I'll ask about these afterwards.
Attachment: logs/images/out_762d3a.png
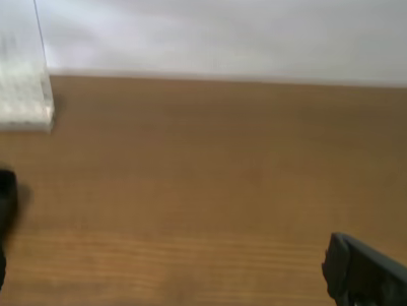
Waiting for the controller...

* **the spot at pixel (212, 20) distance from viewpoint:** 59.7 cm
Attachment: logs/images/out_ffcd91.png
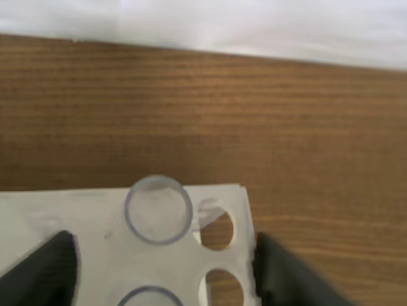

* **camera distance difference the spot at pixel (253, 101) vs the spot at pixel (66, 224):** 16.0 cm
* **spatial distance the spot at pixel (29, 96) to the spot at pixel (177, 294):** 17.7 cm
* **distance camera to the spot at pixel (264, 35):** 27.1 cm
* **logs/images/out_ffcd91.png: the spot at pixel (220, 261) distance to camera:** 12.1 cm
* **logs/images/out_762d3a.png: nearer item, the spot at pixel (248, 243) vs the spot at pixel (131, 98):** the spot at pixel (248, 243)
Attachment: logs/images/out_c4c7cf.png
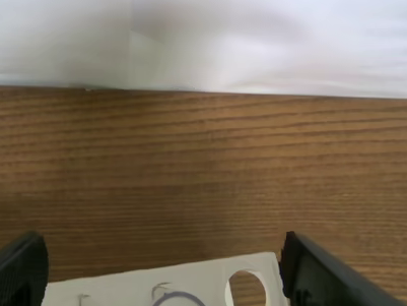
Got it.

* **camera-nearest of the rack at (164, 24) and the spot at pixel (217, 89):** the rack at (164, 24)
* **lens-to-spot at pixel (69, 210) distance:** 21.3 cm
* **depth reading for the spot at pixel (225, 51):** 24.2 cm
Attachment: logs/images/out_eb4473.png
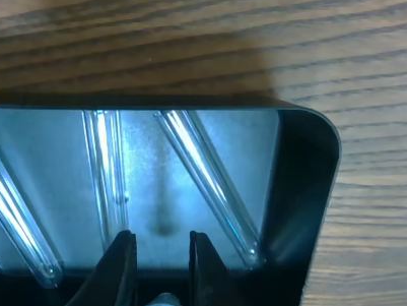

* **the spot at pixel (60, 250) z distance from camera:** 18.9 cm
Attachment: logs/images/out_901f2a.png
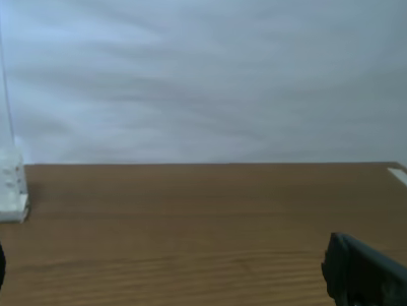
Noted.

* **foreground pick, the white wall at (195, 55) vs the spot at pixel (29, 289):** the spot at pixel (29, 289)
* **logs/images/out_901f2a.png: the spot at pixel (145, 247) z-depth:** 41.4 cm
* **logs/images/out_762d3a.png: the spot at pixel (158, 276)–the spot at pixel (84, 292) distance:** 7.1 cm
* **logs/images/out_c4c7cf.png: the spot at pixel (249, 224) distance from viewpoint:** 23.7 cm
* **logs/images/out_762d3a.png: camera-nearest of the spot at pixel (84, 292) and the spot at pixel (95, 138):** the spot at pixel (84, 292)
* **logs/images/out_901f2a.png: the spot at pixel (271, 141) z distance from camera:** 67.2 cm
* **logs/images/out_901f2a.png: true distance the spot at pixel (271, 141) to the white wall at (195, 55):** 22.8 cm
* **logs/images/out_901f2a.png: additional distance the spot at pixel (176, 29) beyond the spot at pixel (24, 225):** 12.3 cm
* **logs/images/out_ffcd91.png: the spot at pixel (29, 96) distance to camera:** 21.9 cm
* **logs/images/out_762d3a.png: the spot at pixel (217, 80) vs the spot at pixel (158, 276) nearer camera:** the spot at pixel (158, 276)
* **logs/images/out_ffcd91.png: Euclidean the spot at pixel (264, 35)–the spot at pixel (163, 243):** 20.9 cm
